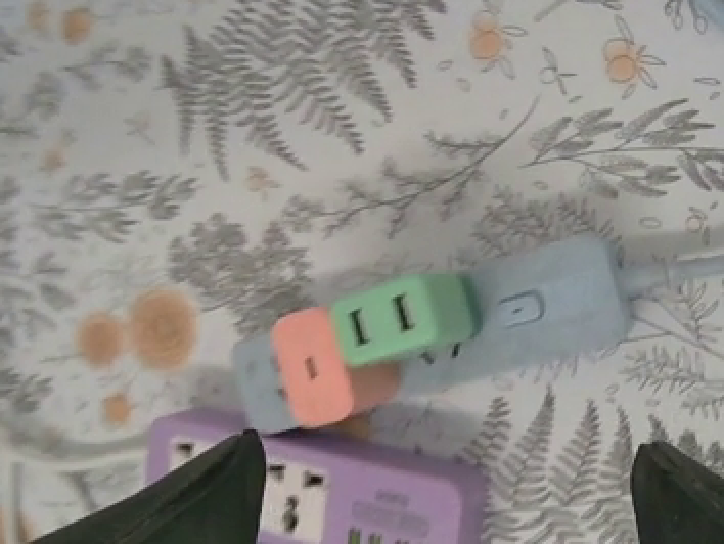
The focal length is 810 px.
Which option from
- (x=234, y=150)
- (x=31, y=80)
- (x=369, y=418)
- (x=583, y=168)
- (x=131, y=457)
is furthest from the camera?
(x=31, y=80)

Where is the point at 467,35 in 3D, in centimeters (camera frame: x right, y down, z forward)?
(4.5, -9.9, 34.7)

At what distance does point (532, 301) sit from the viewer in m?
0.30

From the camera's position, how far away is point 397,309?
280 mm

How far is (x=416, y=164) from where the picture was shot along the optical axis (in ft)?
1.17

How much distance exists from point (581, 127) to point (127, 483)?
0.29m

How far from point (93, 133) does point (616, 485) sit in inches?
12.39

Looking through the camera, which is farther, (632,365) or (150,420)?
(150,420)

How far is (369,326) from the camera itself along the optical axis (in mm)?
285

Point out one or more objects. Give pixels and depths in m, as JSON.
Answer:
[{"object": "purple strip", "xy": [330, 506], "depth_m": 0.341}, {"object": "white cloth", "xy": [412, 133], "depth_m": 0.358}]

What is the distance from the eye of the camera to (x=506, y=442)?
0.34m

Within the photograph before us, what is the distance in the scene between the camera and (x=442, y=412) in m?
0.35

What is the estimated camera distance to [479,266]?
31.4cm

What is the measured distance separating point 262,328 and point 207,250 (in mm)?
49

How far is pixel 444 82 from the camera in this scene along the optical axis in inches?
13.82

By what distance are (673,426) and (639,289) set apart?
0.191 feet

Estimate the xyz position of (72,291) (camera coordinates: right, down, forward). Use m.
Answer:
(-0.153, 0.012, 0.449)
